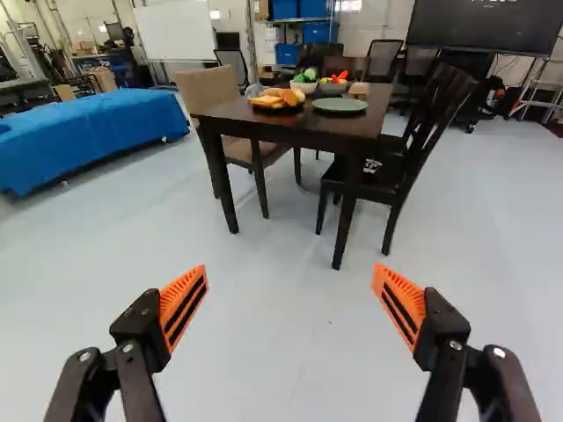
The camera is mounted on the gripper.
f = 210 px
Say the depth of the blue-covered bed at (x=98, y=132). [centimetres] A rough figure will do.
Approx. 182 cm.
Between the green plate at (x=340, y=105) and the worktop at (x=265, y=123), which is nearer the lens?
The worktop.
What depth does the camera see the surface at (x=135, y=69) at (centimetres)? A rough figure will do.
Approx. 501 cm.
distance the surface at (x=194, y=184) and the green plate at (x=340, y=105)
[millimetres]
Approx. 1359 mm.
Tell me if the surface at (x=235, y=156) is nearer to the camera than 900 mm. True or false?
False.
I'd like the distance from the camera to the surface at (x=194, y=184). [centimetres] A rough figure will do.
Approx. 179 cm.
